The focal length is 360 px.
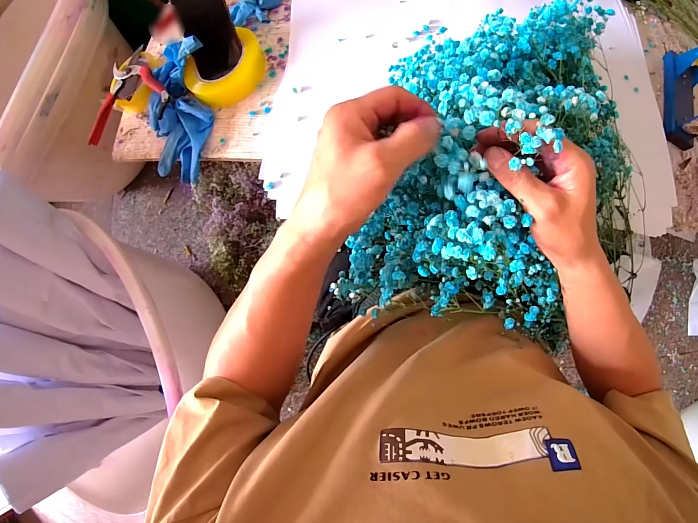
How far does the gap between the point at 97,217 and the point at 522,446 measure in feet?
5.453

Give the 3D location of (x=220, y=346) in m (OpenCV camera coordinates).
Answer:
(-0.121, 0.077, 0.316)

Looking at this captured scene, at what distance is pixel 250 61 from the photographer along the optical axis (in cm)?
46.3

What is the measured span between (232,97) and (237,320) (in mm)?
370

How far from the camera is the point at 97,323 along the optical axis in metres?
0.688

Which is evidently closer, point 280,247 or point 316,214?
point 316,214

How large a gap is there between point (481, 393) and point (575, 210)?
16.2 centimetres

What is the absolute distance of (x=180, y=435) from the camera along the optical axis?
0.277 meters

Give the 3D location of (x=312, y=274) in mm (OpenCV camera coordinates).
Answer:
(-28, 9, 274)

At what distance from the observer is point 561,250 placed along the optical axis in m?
0.239

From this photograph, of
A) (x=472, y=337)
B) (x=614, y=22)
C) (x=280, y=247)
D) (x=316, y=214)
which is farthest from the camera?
(x=614, y=22)

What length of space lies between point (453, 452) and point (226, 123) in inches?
20.52

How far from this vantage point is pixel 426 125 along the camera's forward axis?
22.6cm

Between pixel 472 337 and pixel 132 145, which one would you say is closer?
pixel 472 337

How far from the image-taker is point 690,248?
0.999 m

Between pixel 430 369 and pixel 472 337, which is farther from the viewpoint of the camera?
pixel 472 337

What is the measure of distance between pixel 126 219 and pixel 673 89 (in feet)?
5.561

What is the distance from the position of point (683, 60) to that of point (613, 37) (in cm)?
16.0

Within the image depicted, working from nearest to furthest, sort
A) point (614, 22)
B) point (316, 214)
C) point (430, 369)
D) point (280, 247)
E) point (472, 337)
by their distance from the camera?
point (316, 214) < point (280, 247) < point (430, 369) < point (472, 337) < point (614, 22)

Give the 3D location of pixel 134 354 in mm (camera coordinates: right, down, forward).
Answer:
(-582, 239, 825)

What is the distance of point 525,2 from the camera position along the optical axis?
1.410 feet

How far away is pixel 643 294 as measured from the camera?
0.983m

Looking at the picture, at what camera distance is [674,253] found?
1012mm
